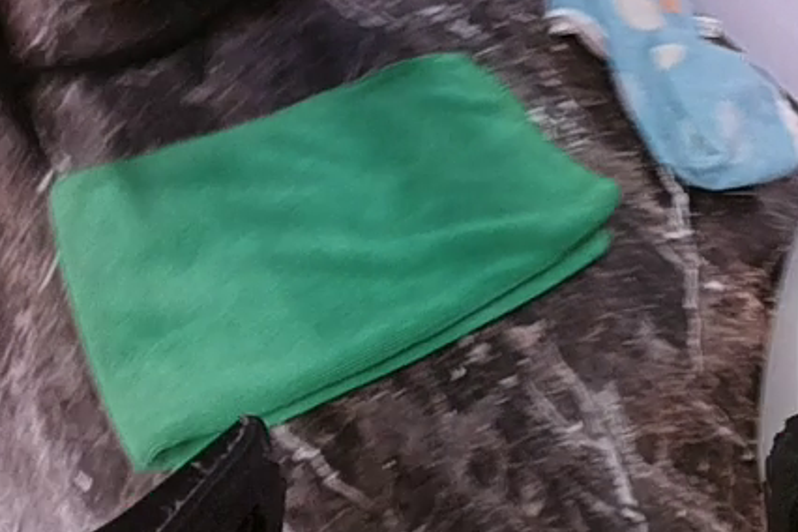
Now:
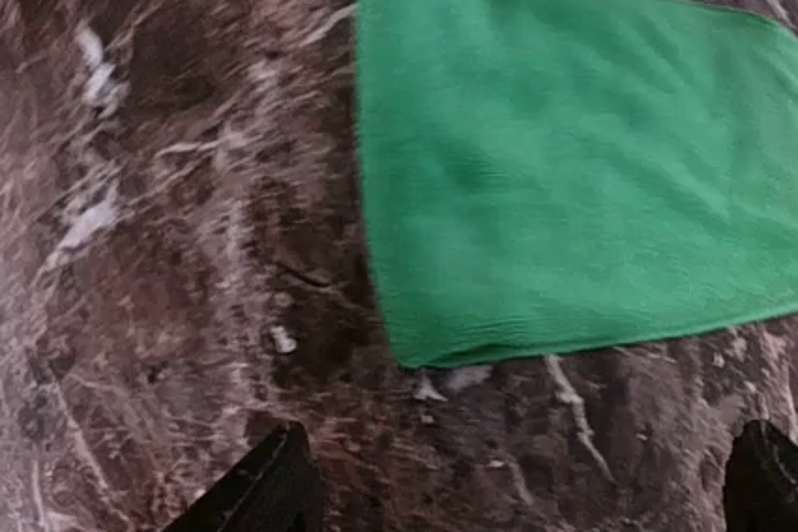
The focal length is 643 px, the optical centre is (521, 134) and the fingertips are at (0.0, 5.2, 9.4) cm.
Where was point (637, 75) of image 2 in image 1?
[280, 184]
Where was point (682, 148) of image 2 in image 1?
[342, 220]
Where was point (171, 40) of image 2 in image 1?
out of view
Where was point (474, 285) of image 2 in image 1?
[169, 401]
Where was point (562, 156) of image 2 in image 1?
[224, 280]
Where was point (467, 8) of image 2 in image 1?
[121, 213]
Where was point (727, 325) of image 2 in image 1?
[448, 341]
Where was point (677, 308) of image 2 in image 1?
[349, 356]
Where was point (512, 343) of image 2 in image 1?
[205, 433]
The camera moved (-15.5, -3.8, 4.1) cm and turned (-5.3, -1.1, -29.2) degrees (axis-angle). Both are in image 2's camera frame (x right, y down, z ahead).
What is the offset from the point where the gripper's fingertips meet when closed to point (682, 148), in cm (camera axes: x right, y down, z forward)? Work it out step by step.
In image 1: (342, 220)
Lens distortion: small
With the camera's turn undone = (342, 220) rotated by (5.3, 1.1, 29.2) degrees = (351, 68)
Shift in x = 351 - 682 = -331 px
Pixels from centre = 351 - 521 = -170 px
Depth = (focal length * move right - pixels from centre * move ahead) / shift = (643 * (-15.5) - (-170) * 4.1) / (-331) = (-9966.5 - (-697)) / (-331) = -9269.5 / (-331) = 28.0 cm
Right of the camera ≈ 7.2 cm
Down from the camera ≈ 0.6 cm
From the fingertips = (right, down, depth) - fingertips = (7.2, 0.6, 28.0) - (0.0, 5.2, 9.4) = (7.2, -4.6, 18.6) cm
Would closing now pinch that exact spot? no
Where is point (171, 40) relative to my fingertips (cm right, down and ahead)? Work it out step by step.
In image 1: out of view, so can't triangulate
Depth ≈ 18.2 cm
Right of the camera ≈ -11.1 cm
Down from the camera ≈ -3.0 cm
From the fingertips = (right, down, depth) - fingertips = (-11.1, -3.0, 18.2) - (0.0, 5.2, 9.4) = (-11.1, -8.2, 8.8) cm
Would closing now pinch that exact spot? no
